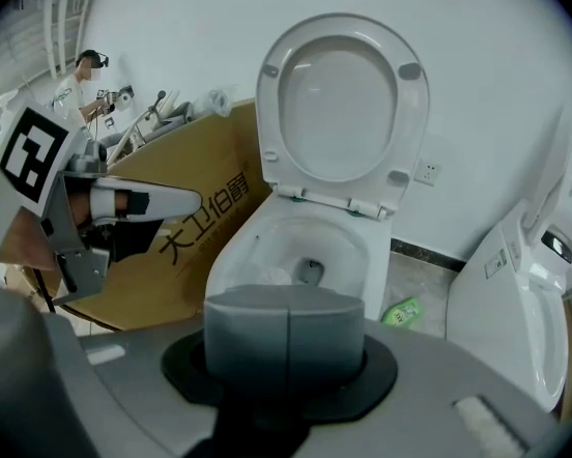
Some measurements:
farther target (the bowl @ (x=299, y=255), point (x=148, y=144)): bowl @ (x=299, y=255)
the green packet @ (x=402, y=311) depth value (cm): 49
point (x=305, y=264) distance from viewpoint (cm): 58
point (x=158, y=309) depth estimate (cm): 31
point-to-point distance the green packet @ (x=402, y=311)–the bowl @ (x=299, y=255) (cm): 48
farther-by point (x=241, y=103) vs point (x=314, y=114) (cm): 11
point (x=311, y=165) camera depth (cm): 36
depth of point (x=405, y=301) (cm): 53
